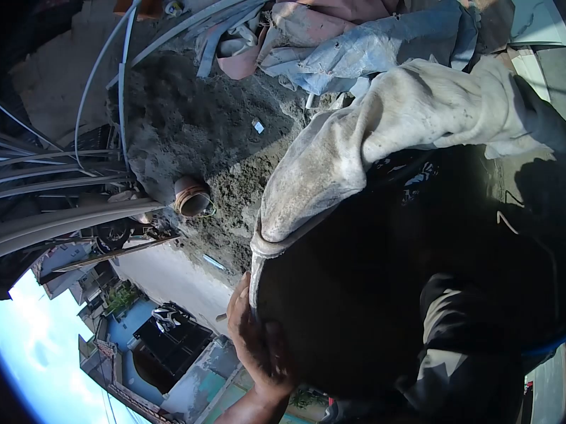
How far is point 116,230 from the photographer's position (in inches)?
93.37

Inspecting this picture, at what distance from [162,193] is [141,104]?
38.57 inches

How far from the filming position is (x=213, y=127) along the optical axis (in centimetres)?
151.5

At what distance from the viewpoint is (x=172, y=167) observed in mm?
1788

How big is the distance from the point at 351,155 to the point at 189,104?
69.59 inches

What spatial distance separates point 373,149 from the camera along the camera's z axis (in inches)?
3.61

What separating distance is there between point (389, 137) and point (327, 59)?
475mm

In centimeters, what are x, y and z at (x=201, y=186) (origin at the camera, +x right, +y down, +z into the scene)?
(-71.3, -21.6, 180.4)

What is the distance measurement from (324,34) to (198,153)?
5.153 feet

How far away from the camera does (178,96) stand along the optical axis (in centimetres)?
140.7

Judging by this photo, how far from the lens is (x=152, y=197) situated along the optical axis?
1.994 metres

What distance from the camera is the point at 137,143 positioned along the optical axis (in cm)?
161.4

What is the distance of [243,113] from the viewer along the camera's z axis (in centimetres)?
131.7

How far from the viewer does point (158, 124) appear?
1524 mm

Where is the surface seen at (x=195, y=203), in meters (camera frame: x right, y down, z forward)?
(-0.775, -0.070, 1.830)

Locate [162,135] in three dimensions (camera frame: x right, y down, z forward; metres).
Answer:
(-1.062, -0.652, 1.616)

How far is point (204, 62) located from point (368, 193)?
719 millimetres
